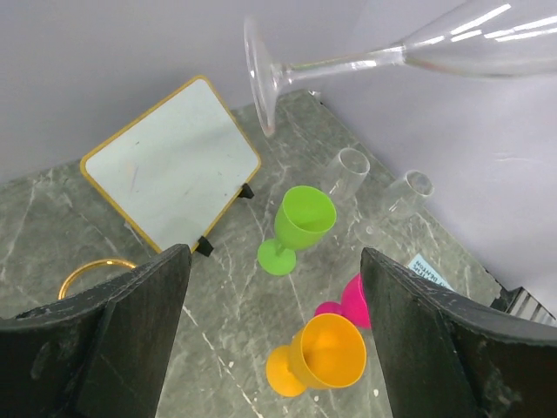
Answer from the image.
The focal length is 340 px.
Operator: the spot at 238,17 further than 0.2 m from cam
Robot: Yes
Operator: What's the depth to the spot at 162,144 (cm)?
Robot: 54.4 cm
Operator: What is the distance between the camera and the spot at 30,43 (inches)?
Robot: 16.5 in
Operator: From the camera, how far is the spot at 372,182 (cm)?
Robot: 82.4 cm
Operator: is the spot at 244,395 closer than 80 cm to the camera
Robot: Yes
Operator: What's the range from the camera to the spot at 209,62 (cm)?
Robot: 63.6 cm
